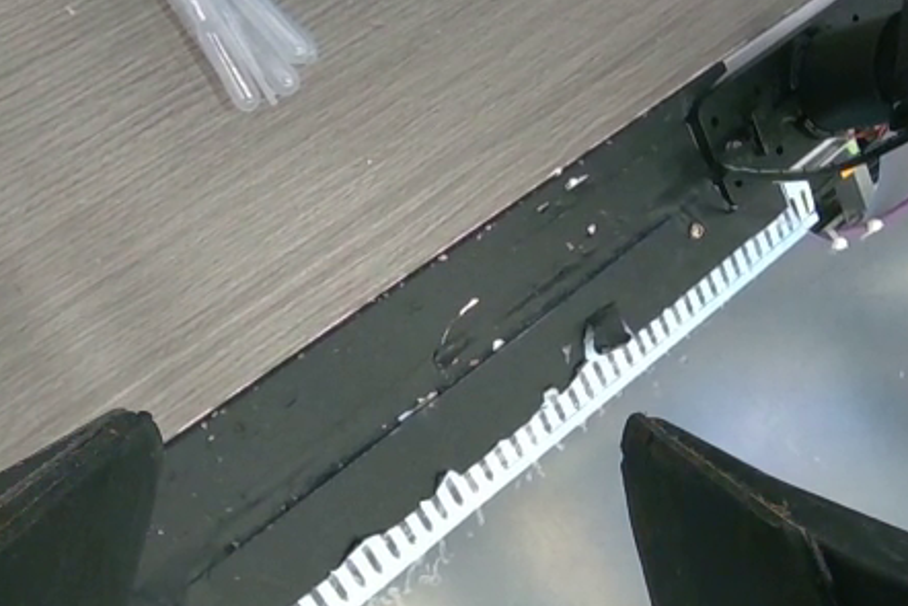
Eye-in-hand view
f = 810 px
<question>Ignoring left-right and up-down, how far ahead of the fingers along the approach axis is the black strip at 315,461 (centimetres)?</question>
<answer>12.2 cm or so.</answer>
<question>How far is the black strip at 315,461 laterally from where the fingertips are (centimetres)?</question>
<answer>Approximately 4.0 cm left.</answer>
